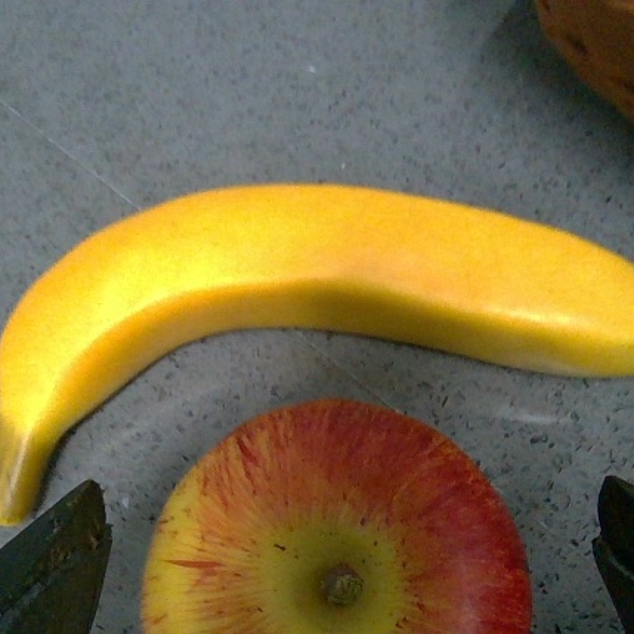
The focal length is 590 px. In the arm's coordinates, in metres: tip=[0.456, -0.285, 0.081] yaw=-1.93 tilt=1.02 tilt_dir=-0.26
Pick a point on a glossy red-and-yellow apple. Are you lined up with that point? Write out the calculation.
Glossy red-and-yellow apple: at (337, 562)
Where the gripper would land if lowered vertically: (337, 487)
Offset right in the image ≈ 0.000 m
Offset up in the image ≈ -0.013 m
Image right, in the arm's axes = (cos(yaw), sin(yaw)) = (cos(-1.93), sin(-1.93)) = (-0.352, -0.936)
Image up, in the arm's axes = (-sin(yaw), cos(yaw)) = (0.936, -0.352)
Move = offset right * image right + offset up * image up = 0.000 * (-0.352, -0.936) + (-0.013) * (0.936, -0.352) = (-0.012, 0.005) m
New position = tip + move = (0.456, -0.285) + (-0.012, 0.005) = (0.444, -0.280) m
Length of the move = sqrt((-0.012)^2 + 0.005^2) = 0.013 m
Lined up (within 0.02 m)? 0.013 < 0.02, so yes
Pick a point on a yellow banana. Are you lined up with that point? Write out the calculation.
Yellow banana: at (450, 277)
Where the gripper would land if lowered vertically: (337, 487)
Offset right in the image ≈ 0.028 m
Offset up in the image ≈ 0.061 m
Image right, in the arm's axes = (cos(yaw), sin(yaw)) = (cos(-1.93), sin(-1.93)) = (-0.352, -0.936)
Image up, in the arm's axes = (-sin(yaw), cos(yaw)) = (0.936, -0.352)
Move = offset right * image right + offset up * image up = 0.028 * (-0.352, -0.936) + 0.061 * (0.936, -0.352) = (0.047, -0.048) m
New position = tip + move = (0.456, -0.285) + (0.047, -0.048) = (0.503, -0.333) m
Length of the move = sqrt(0.047^2 + (-0.048)^2) = 0.067 m
Lined up (within 0.02 m)? 0.067 >= 0.02, so no
